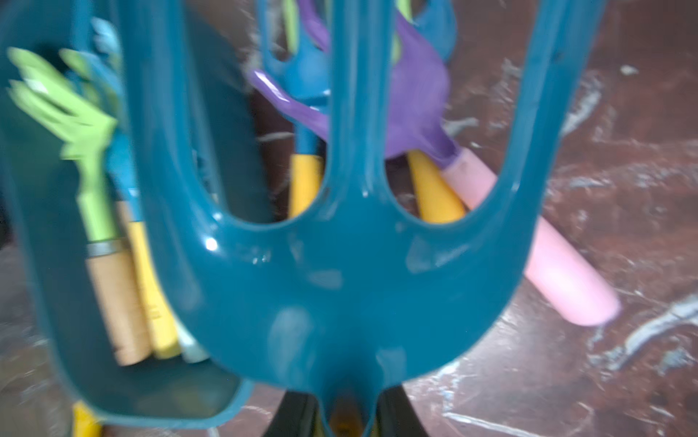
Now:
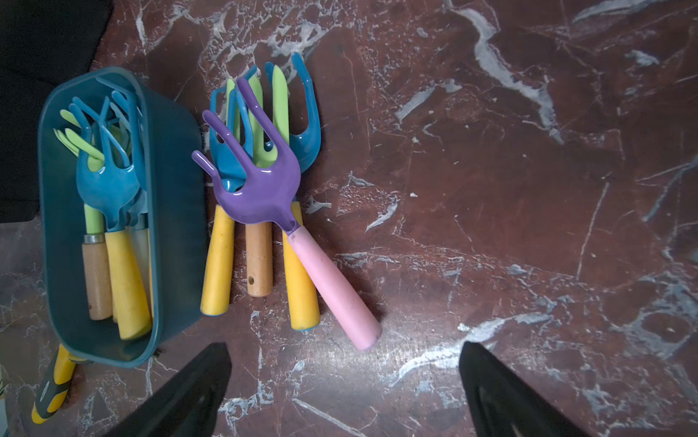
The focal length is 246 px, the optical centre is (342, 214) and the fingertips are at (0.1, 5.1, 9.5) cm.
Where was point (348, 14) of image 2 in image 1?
out of view
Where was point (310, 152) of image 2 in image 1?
[442, 41]
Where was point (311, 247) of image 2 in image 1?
[492, 176]
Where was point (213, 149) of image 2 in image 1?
[276, 74]
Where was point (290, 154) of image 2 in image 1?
[426, 44]
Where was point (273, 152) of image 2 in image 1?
[394, 46]
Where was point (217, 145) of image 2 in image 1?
[280, 66]
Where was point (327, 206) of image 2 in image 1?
[470, 124]
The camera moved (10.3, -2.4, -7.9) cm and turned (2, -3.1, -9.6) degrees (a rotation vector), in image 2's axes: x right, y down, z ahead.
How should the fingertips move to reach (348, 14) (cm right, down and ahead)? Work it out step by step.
Match in image 1: out of view, so can't triangulate
Estimated depth ≈ 20.9 cm
Right of the camera ≈ 0.5 cm
Down from the camera ≈ -15.9 cm
From the fingertips = (right, down, depth) − fingertips = (0.5, -15.9, 20.9) − (0.1, 5.1, 9.5) = (0.4, -21.0, 11.4) cm
Would the fingertips close on that exact spot? no
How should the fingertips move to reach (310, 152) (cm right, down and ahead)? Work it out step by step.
Match in image 1: (442, 41)
Lens distortion: small
Corrected for the turn = (442, 41) rotated by (-2, 3.1, 9.6) degrees = (483, 69)
Shift in x = 483 − 310 = 173 px
Pixels from centre = 483 − 342 = 141 px
Depth = (focal length × move right − pixels from centre × move ahead) / shift = (246 × 10.3 − 141 × (-7.9)) / 173 = (2533.8 − (-1113.9)) / 173 = 3647.7 / 173 = 21.1 cm
Right of the camera ≈ -2.8 cm
Down from the camera ≈ -5.0 cm
From the fingertips = (right, down, depth) − fingertips = (-2.8, -5.0, 21.1) − (0.1, 5.1, 9.5) = (-2.9, -10.1, 11.6) cm
Would the fingertips close on that exact spot? no
